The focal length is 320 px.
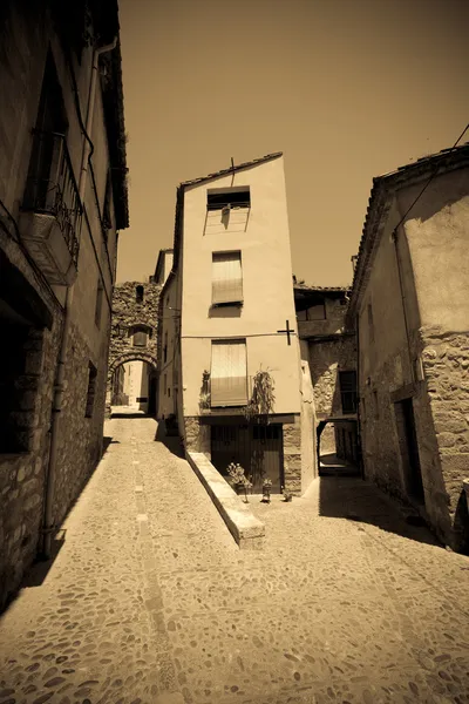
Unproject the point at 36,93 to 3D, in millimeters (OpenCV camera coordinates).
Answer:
(-2049, -2681, 3357)

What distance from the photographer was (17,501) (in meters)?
3.46

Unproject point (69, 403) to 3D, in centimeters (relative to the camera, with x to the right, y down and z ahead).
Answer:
(-282, 87, 555)

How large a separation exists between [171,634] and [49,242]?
403 cm

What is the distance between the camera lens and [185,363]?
10922mm

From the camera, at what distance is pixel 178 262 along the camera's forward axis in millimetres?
13953

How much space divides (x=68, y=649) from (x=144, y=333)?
1846 cm

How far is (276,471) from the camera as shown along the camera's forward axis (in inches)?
418

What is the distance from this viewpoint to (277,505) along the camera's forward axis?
930cm

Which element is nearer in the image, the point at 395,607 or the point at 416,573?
the point at 395,607

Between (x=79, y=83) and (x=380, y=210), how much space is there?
6423 millimetres

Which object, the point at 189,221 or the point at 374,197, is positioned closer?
the point at 374,197

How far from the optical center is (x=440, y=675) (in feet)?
9.25

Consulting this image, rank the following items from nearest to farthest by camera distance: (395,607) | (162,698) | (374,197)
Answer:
(162,698) → (395,607) → (374,197)

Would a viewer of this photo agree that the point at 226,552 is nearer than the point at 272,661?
No

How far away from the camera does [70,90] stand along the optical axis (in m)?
4.58

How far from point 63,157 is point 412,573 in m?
7.20

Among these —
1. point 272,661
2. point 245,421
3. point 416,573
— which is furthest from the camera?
point 245,421

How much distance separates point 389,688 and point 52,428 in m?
4.64

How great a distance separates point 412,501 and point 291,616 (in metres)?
5.18

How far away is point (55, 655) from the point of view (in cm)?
277

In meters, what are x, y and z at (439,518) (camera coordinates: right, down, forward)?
(3.61, 2.92, 5.71)

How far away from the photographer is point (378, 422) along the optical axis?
10.0 meters
